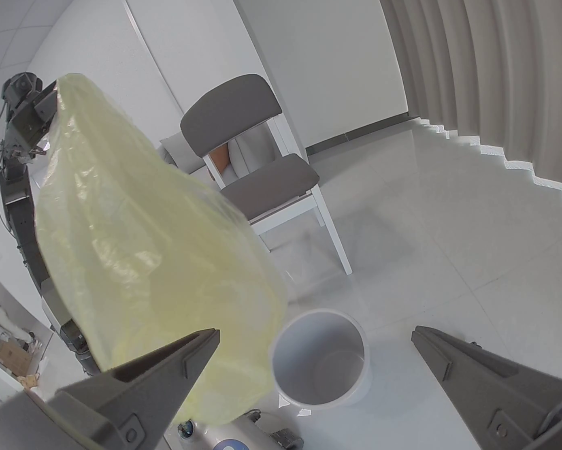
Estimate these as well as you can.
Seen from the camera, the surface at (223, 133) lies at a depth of 80.4 cm.
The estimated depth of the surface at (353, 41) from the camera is 139.5 cm.
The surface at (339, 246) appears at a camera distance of 71.5 cm.
